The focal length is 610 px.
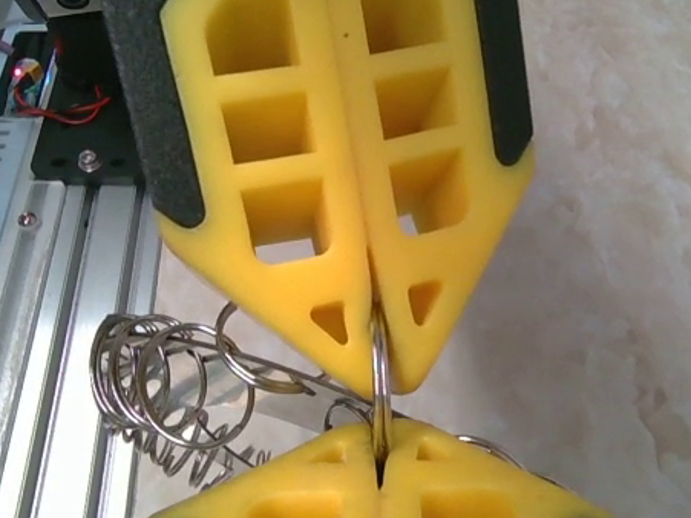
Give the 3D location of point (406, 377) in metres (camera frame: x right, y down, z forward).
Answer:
(0.009, 0.016, 0.084)

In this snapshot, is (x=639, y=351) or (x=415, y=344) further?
(x=639, y=351)

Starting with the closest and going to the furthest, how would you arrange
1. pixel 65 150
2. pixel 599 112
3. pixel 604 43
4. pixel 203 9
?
pixel 203 9
pixel 65 150
pixel 599 112
pixel 604 43

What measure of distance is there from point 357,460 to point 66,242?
12.76 inches

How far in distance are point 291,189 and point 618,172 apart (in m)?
0.39

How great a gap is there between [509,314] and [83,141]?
0.933ft

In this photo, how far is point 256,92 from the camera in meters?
0.07

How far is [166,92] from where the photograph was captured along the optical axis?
7.2 centimetres

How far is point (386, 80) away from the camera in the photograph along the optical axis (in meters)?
0.08

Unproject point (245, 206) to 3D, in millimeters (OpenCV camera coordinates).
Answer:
(-13, -7, 79)

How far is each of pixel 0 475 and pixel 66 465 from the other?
0.095 ft

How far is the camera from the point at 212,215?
0.07 m

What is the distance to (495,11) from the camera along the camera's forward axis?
3.01 inches

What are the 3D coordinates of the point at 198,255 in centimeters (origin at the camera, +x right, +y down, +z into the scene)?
(-1.8, -0.1, 7.6)

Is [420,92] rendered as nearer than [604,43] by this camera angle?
Yes

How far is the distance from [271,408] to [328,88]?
0.26m

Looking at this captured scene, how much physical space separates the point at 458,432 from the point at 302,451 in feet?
0.82

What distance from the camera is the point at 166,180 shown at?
0.07m

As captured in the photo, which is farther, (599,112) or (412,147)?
(599,112)

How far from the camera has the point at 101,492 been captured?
29.3 centimetres

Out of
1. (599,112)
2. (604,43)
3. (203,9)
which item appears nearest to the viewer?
(203,9)

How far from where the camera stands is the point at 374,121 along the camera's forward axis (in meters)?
0.08

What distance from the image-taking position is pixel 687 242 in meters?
0.39
